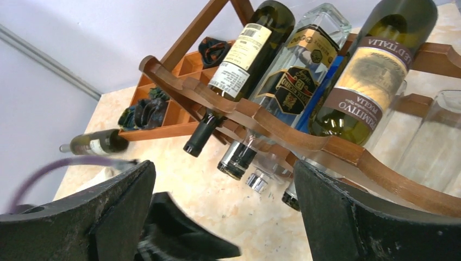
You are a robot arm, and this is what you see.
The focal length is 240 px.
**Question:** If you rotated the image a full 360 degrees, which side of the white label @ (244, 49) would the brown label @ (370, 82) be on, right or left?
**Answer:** Right.

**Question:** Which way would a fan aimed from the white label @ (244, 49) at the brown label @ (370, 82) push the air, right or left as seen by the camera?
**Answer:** Right.

